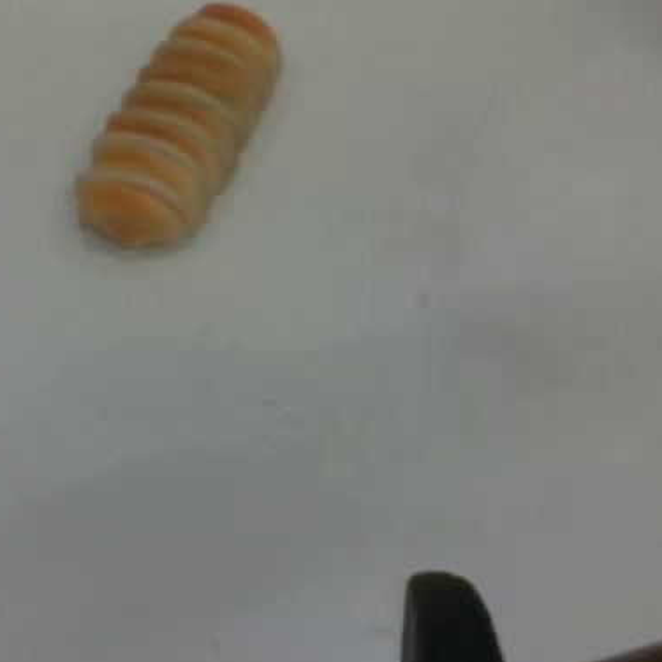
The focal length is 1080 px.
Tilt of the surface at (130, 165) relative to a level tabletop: 11°
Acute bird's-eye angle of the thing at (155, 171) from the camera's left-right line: 69°
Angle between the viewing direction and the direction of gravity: 32°
